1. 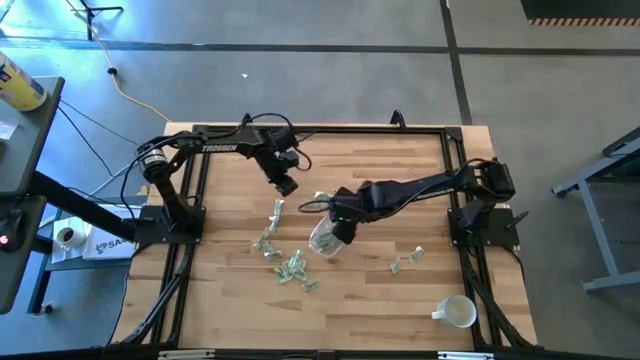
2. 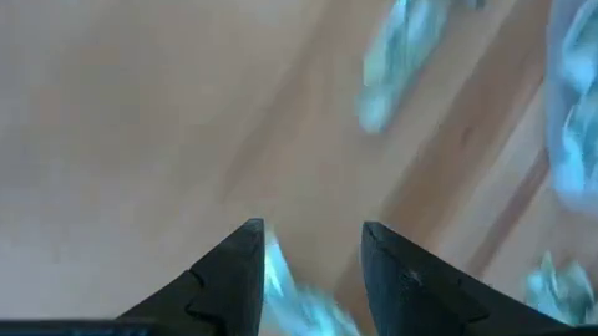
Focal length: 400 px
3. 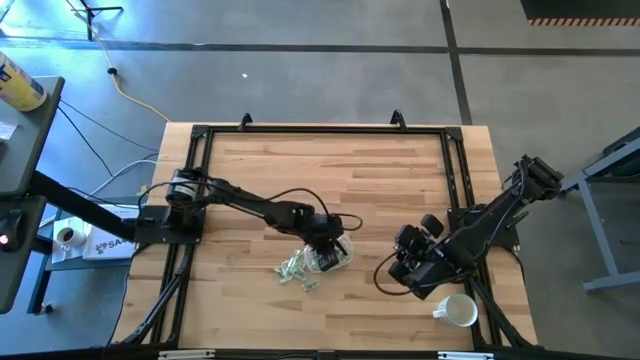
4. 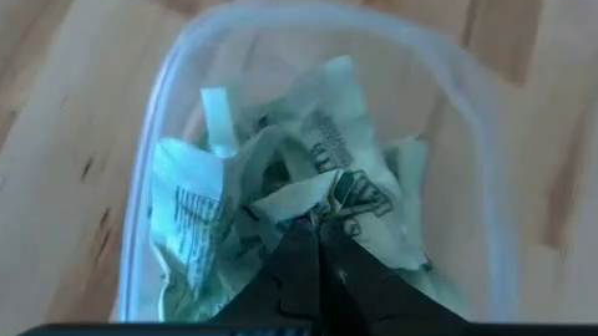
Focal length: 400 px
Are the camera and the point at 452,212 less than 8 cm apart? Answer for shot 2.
No.
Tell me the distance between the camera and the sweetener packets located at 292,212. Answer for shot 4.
10.1 cm.
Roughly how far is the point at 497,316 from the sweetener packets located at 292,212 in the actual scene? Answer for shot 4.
12.4 cm.
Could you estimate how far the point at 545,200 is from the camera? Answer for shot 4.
18.9 cm.
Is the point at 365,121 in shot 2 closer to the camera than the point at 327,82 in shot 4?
No.
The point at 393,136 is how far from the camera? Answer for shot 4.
15.9 cm.
